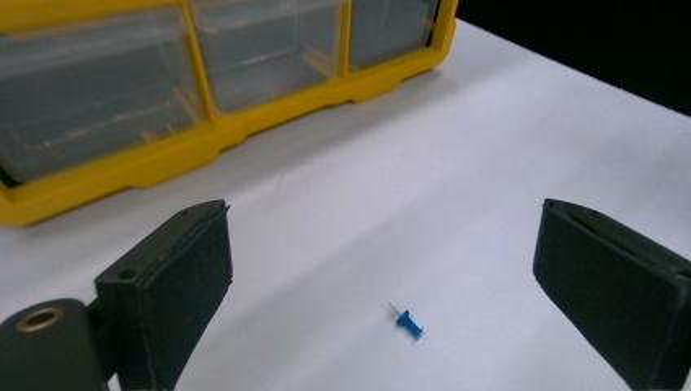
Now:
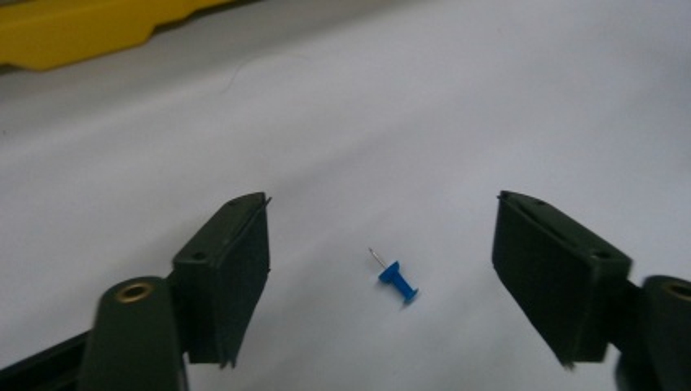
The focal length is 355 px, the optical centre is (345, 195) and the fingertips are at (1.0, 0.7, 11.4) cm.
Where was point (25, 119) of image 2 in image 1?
[142, 224]
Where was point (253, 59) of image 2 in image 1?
[292, 167]
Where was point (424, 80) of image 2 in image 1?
[419, 173]
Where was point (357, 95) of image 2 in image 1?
[370, 189]
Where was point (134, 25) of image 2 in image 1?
[206, 152]
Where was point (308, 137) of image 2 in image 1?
[336, 224]
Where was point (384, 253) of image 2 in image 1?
[398, 304]
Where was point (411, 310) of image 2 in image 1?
[419, 343]
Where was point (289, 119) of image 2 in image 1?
[321, 211]
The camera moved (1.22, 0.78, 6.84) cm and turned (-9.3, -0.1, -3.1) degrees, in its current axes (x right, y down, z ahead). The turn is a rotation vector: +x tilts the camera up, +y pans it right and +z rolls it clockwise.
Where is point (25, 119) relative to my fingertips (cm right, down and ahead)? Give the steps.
Same point in image 1: (142, 224)
Lens distortion: small
With the camera's turn undone = (142, 224) rotated by (9.3, 0.1, 3.1) degrees = (143, 155)
Disparity in x = 143 - 25 = 118 px
Pixels from centre = 143 - 345 = -202 px
Depth = (focal length · move right - pixels from centre · move ahead) / disparity = (355 · 1.22 - (-202) · 6.84) / 118 = (433.1 - (-1381.68)) / 118 = 1814.78 / 118 = 15.4 cm
Right of the camera ≈ -14.1 cm
Down from the camera ≈ -3.3 cm
From the fingertips = (right, down, depth) - fingertips = (-14.1, -3.3, 15.4) - (1.0, 0.7, 11.4) = (-15.1, -4.0, 4.0) cm
If I closed now, would that point be between the fingertips? no
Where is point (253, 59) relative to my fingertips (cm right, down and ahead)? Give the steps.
Same point in image 1: (292, 167)
Lens distortion: small
With the camera's turn undone = (292, 167) rotated by (9.3, 0.1, 3.1) degrees = (294, 105)
Disparity in y = 105 - 59 = 46 px
Pixels from centre = 105 - 195 = -90 px
Depth = (focal length · move down - pixels from centre · move ahead) / disparity = (355 · 0.78 - (-90) · 6.84) / 46 = (276.9 - (-615.6)) / 46 = 892.5 / 46 = 19.4 cm
Right of the camera = (x - centre x) · depth / focal length = (253 - 345) · 19.4 / 355 = -5.0 cm
Down from the camera = (y - centre y) · depth / focal length = (59 - 195) · 19.4 / 355 = -7.4 cm
From the fingertips = (right, down, depth) - fingertips = (-5.0, -7.4, 19.4) - (1.0, 0.7, 11.4) = (-6.0, -8.1, 8.0) cm
If I closed now, would that point be between the fingertips? no
